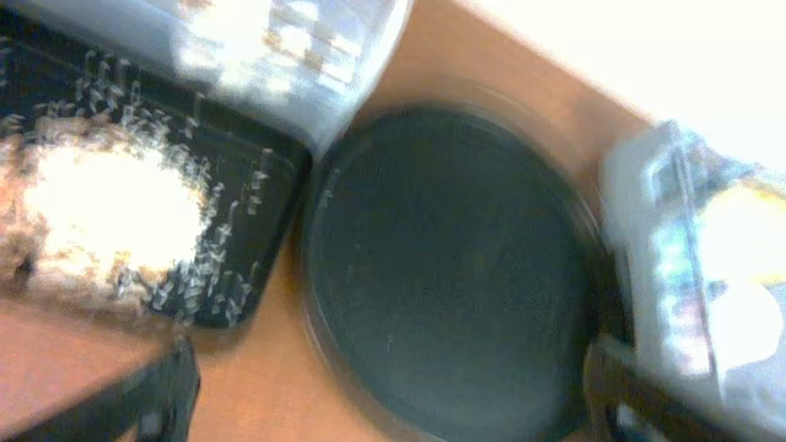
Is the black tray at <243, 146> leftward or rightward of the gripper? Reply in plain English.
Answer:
From the hand's current position, the black tray at <243, 146> is to the left.
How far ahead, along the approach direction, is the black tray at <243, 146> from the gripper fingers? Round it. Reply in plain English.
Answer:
To be level with the black tray at <243, 146>, the gripper must still advance 25 cm.
